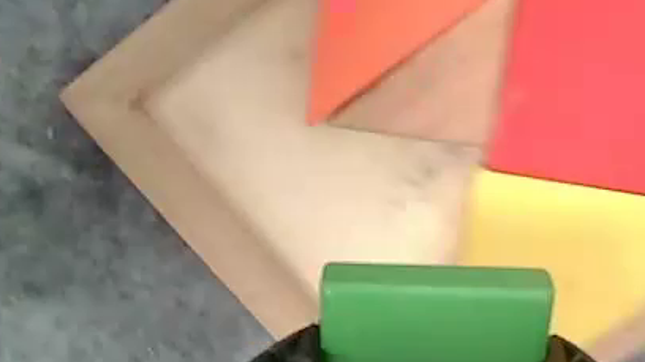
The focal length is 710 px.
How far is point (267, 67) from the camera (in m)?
0.15
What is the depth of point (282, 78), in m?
0.15
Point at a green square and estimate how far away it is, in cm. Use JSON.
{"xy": [435, 350], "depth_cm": 11.8}
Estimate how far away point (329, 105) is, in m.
0.14
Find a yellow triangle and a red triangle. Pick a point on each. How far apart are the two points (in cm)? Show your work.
Yellow triangle: at (618, 252), depth ≈ 15.8 cm
Red triangle: at (615, 101), depth ≈ 14.7 cm
Difference across the image ≈ 3.1 cm
Depth difference = 15.8 - 14.7 = 1.1 cm
Distance = sqrt(difference across the image^2 + depth difference^2) = sqrt(3.1^2 + 1.1^2) = 3.3 cm
